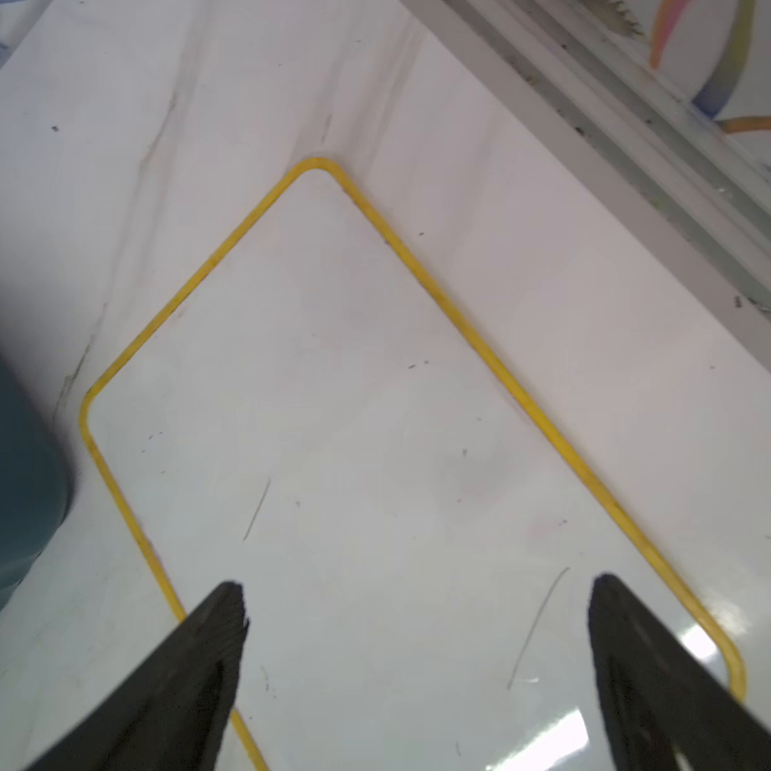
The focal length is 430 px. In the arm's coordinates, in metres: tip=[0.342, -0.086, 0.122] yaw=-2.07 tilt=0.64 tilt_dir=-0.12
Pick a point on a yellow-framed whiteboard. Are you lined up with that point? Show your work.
Yellow-framed whiteboard: at (375, 434)
Where the gripper would land, going straight down: (475, 519)
Error right in the picture ≈ -0.051 m
Error up in the picture ≈ 0.036 m
Picture right, in the arm's axes = (cos(yaw), sin(yaw)) = (cos(-2.07), sin(-2.07)) = (-0.479, -0.878)
Picture up, in the arm's axes = (-sin(yaw), cos(yaw)) = (0.878, -0.479)
Move = error right × picture right + error up × picture up = -0.051 × (-0.479, -0.878) + 0.036 × (0.878, -0.479) = (0.056, 0.028) m
New position = tip + move = (0.342, -0.086) + (0.056, 0.028) = (0.398, -0.058) m
Distance to move = √(0.056² + 0.028²) = 0.063 m
Lined up (within 0.02 m)? 0.063 ≥ 0.02, so no
